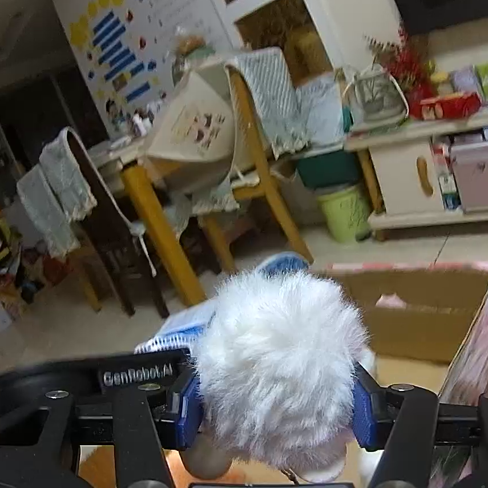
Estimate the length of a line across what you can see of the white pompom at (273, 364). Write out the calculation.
Real size ≈ 4.7 cm
Edge pixels: (196, 341), (352, 389)
Size in the image = √((352 − 196)² + (389 − 341)²) = 163 px
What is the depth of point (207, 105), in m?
1.416
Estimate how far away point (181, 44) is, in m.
1.697
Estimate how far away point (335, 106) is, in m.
1.622
